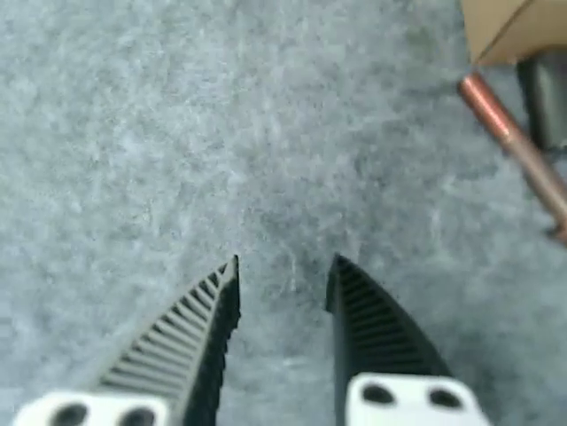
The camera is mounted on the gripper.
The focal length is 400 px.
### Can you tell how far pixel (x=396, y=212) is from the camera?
Pixel (x=396, y=212) sits about 0.144 meters away.

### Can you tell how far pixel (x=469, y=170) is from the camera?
Pixel (x=469, y=170) sits about 0.141 meters away.

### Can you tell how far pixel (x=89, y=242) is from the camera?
Pixel (x=89, y=242) sits about 0.158 meters away.

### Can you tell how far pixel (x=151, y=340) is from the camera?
Pixel (x=151, y=340) sits about 0.092 meters away.

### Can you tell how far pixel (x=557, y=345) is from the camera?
Pixel (x=557, y=345) sits about 0.131 meters away.

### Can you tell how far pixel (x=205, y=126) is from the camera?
Pixel (x=205, y=126) sits about 0.158 meters away.

